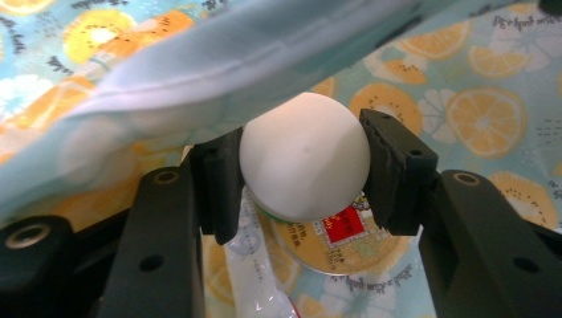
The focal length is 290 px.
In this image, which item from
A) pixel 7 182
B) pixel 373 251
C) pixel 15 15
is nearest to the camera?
pixel 7 182

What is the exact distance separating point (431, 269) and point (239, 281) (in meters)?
0.09

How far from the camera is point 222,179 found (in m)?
0.07

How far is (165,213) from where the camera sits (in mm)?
63

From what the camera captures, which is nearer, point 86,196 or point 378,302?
point 86,196

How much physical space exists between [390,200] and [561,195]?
16.6cm

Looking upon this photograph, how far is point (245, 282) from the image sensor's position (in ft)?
0.44

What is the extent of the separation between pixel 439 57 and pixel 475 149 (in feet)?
0.23

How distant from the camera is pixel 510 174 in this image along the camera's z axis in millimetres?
177

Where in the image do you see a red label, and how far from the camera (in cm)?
(345, 229), 13.7 cm

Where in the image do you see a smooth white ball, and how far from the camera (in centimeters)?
(302, 159), 7.9 centimeters

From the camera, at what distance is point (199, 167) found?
0.08 m

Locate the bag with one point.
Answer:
(200, 68)

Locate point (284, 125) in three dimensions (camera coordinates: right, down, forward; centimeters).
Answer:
(0.1, -1.0, 8.4)

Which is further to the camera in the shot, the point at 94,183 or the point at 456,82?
the point at 456,82

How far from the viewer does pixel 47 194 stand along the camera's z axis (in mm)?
62

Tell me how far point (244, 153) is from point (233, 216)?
19 millimetres

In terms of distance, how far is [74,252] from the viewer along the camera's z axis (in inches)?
2.42

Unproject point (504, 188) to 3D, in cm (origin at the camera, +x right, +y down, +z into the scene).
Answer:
(13.6, 1.8, 17.4)

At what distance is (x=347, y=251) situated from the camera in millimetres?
134

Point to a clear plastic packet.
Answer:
[256, 278]
